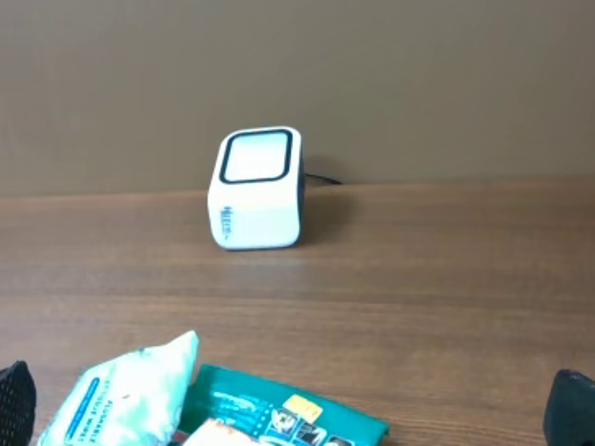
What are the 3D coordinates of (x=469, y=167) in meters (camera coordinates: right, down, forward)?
(0.196, -0.064, 0.603)

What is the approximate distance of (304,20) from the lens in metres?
0.559

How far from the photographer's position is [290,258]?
50.7cm

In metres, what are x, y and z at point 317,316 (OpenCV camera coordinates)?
(0.016, 0.073, 0.423)

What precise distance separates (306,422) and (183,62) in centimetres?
44.9

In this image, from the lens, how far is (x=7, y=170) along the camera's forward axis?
2.428ft

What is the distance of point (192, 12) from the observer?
0.580 metres

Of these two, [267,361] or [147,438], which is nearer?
[147,438]

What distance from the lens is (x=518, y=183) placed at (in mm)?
581

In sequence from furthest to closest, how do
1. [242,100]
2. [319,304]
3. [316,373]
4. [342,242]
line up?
[242,100], [342,242], [319,304], [316,373]

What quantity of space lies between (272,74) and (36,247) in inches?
13.17

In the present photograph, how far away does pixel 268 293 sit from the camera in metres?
0.461

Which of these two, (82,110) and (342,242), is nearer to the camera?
(342,242)

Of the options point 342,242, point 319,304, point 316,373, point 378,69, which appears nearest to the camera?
point 316,373

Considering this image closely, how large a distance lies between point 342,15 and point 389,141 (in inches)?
5.87

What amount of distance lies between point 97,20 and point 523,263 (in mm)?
528

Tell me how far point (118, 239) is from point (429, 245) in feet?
1.104

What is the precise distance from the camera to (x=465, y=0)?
0.520m

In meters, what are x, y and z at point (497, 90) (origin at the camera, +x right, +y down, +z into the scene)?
(0.212, -0.140, 0.555)

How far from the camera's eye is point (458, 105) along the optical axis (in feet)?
1.874

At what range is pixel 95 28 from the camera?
0.611 meters

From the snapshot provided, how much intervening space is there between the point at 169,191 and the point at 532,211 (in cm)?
43.8

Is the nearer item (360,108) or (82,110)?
(360,108)
